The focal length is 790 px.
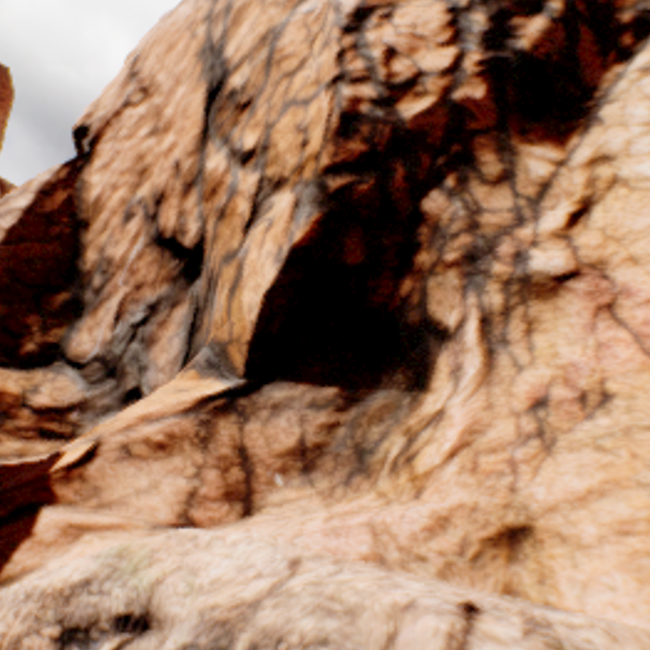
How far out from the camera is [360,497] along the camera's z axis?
10.9 m

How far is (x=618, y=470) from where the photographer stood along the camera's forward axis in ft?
28.9

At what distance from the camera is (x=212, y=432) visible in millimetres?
11704

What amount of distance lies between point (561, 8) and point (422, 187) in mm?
5070

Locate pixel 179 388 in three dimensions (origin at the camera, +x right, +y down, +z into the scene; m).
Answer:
(-2.43, 1.04, 12.94)

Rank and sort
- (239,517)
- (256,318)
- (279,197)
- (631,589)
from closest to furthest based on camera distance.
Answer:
(631,589) → (239,517) → (256,318) → (279,197)

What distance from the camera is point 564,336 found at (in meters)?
10.9

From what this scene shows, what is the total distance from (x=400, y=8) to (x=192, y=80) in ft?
20.1

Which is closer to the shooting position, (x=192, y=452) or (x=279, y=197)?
(x=192, y=452)

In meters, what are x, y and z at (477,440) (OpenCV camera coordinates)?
(1.84, 1.42, 9.96)

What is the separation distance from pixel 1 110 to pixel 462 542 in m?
70.3

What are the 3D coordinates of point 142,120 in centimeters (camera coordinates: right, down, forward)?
(-500, -555, 2117)

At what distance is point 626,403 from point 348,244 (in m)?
5.41

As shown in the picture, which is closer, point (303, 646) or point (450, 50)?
point (303, 646)

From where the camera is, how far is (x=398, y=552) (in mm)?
8609

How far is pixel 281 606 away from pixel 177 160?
1601cm

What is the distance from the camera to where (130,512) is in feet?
33.6

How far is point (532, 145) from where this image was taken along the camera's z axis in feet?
45.8

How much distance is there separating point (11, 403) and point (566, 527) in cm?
1238

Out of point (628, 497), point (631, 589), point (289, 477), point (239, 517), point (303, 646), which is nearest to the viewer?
point (303, 646)

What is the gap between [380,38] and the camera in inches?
598

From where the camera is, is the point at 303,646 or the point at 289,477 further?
the point at 289,477

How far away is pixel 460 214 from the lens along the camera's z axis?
12854 millimetres
